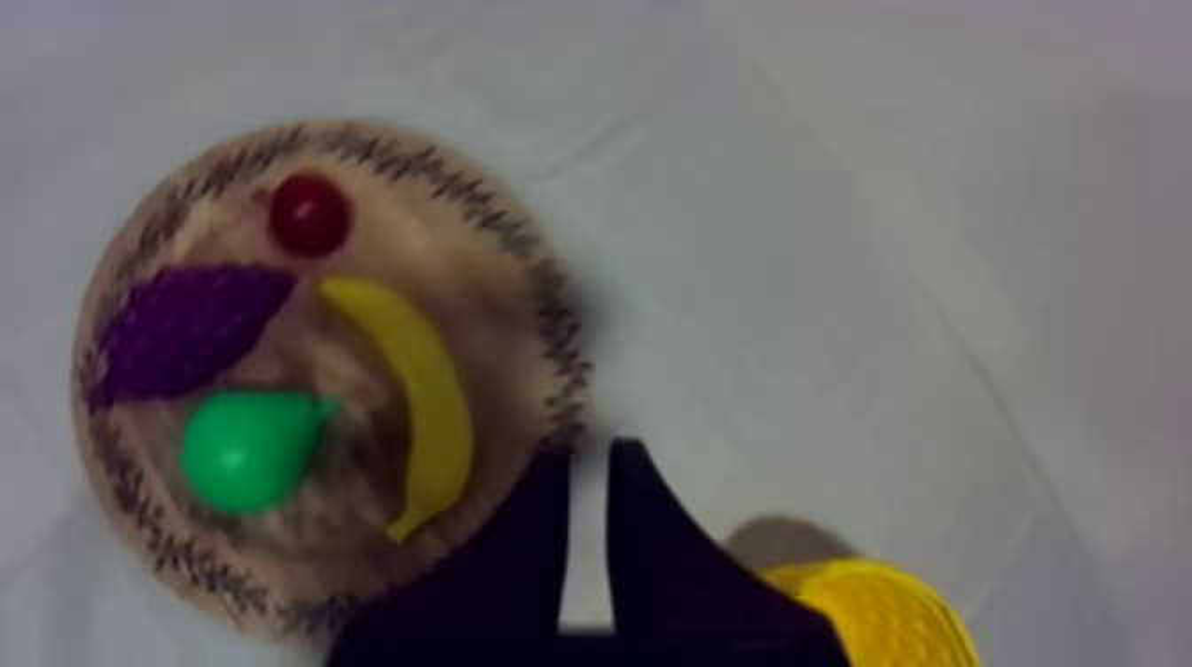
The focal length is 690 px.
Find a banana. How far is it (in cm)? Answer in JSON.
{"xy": [378, 309], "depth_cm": 33.7}
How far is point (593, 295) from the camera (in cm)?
40.5
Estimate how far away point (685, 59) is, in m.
0.458
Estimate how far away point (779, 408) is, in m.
0.427
